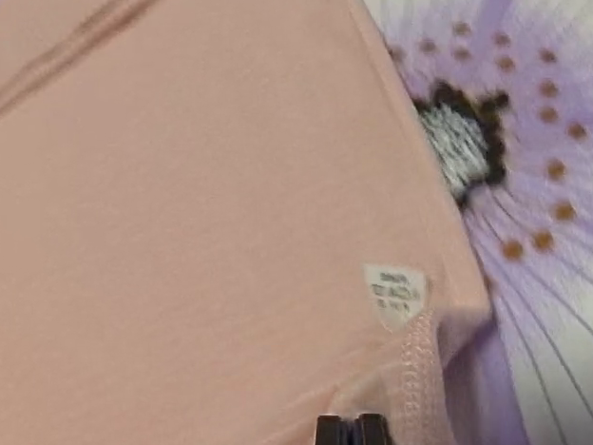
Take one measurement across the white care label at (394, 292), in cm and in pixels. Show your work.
Real size ≈ 1.6 cm
Endpoints: (374, 300), (428, 280)
Size in pixels = √((428 - 374)² + (300 - 280)²) = 58 px
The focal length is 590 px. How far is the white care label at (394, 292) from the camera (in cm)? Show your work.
Distance from the camera = focal length × real size / size in pixels = 590 × 1.6 / 58 = 16.3 cm
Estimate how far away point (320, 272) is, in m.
0.174
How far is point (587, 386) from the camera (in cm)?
14.3
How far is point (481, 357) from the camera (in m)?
0.152
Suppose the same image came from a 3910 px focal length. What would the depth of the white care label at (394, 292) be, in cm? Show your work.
Distance from the camera = focal length × real size / size in pixels = 3910 × 1.6 / 58 = 107.9 cm
